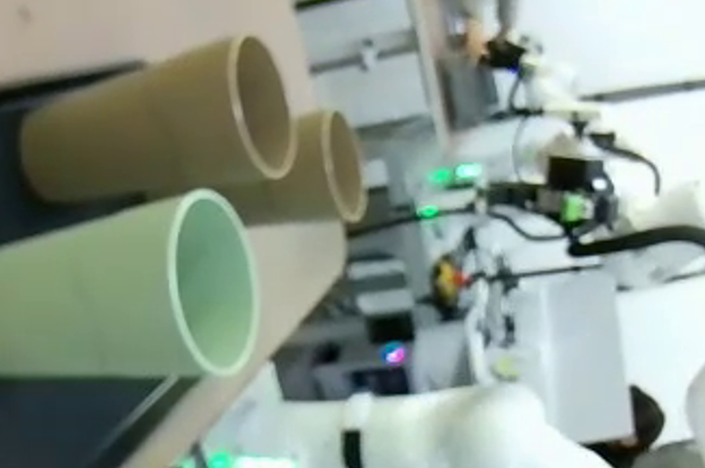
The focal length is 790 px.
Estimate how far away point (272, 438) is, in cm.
101.0
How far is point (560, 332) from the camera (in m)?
2.43
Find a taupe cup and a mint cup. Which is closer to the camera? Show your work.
Taupe cup: at (174, 126), depth: about 42.2 cm
Mint cup: at (142, 291), depth: about 33.0 cm
Compare the depths: 33.0 < 42.2
Closer to the camera: mint cup
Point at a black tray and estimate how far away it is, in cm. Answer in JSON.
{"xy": [44, 440], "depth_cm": 47.5}
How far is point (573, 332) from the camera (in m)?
2.40
